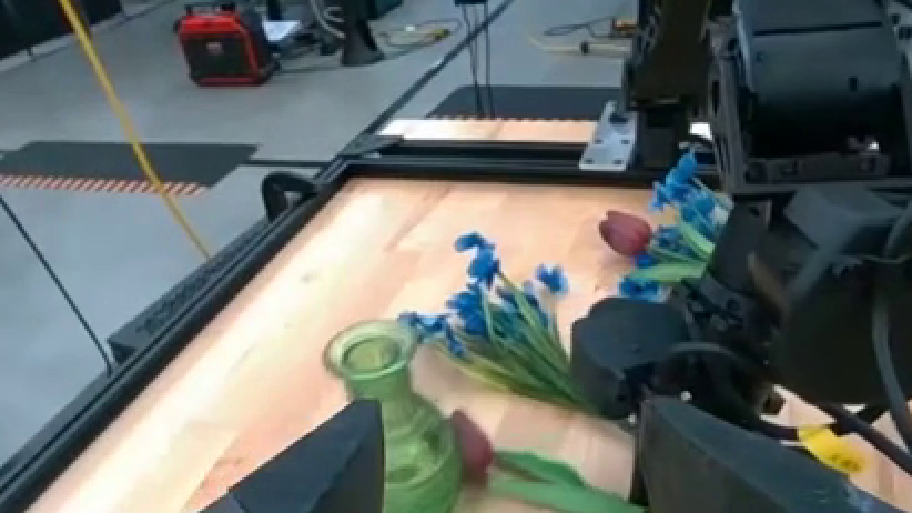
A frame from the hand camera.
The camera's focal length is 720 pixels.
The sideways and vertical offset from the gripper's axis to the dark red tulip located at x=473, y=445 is 1.0 centimeters right and 18.4 centimeters down.
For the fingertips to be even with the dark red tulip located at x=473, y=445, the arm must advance 31.0 centimeters.
